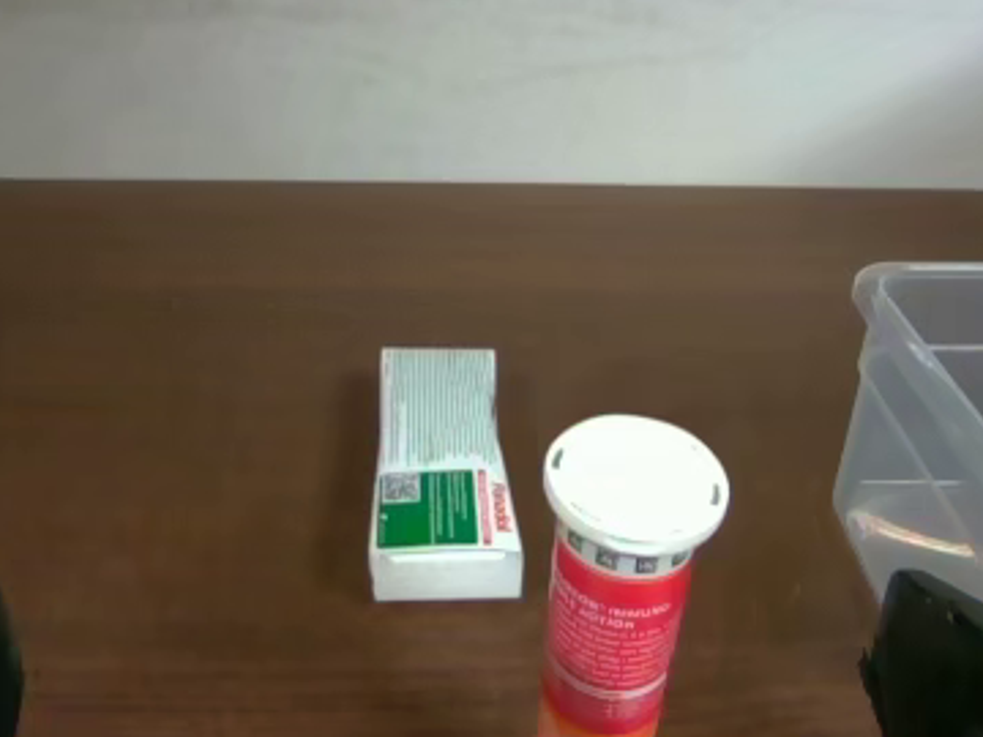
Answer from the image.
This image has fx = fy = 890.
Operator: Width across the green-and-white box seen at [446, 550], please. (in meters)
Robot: About 0.045 meters, judging by the image.
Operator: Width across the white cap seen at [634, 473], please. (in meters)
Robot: About 0.033 meters, judging by the image.
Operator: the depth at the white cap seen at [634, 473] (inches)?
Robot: Approximately 6.4 inches.
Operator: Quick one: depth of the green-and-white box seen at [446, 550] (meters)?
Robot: Depth: 0.294 meters.
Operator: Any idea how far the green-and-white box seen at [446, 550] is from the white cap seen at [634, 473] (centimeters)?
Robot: I'd say 14.4 centimeters.
